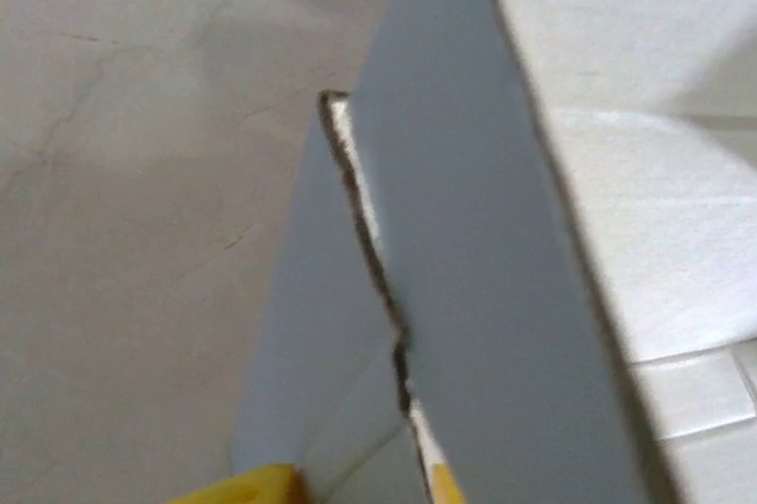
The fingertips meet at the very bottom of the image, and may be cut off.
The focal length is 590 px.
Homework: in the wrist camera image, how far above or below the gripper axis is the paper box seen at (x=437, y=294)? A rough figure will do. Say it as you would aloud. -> Up four centimetres
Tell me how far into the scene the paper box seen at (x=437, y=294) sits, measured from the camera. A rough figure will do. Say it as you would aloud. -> Six centimetres
